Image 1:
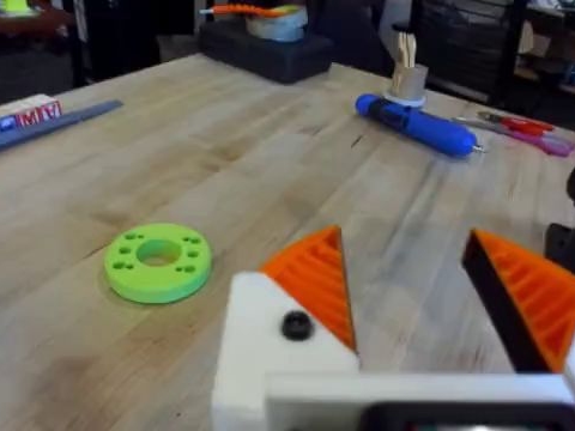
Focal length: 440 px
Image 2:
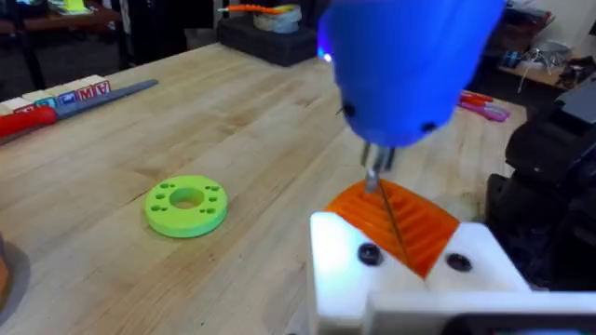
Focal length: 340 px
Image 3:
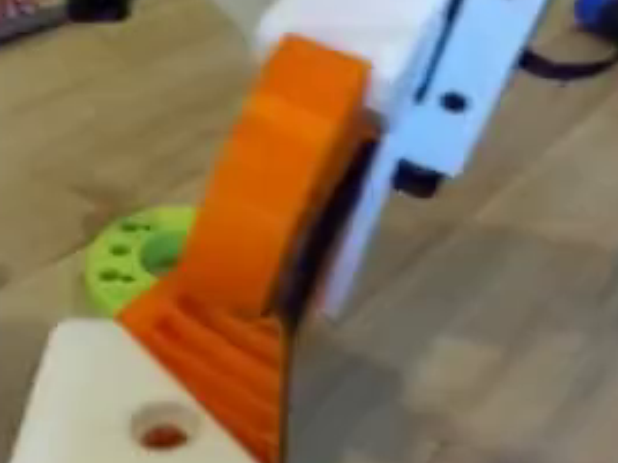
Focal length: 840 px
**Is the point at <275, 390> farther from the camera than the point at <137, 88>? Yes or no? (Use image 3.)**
no

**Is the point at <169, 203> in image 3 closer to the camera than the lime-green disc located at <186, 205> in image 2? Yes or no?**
no

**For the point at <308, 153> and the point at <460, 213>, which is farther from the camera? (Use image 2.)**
the point at <308, 153>

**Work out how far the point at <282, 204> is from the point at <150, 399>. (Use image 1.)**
0.26 m

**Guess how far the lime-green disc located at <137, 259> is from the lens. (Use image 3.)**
0.40 m

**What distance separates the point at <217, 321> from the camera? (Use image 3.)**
0.14 m

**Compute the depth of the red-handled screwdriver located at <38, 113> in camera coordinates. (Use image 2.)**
0.48 m

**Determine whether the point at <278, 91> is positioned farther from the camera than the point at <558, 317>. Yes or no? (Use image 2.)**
yes

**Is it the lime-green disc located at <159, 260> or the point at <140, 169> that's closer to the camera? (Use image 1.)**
the lime-green disc located at <159, 260>

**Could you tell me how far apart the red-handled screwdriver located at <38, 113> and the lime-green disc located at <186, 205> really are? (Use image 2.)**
0.28 m

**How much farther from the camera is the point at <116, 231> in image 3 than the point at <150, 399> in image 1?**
0.12 m

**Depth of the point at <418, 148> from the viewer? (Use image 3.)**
0.24 m

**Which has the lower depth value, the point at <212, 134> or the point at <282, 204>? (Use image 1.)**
the point at <282, 204>

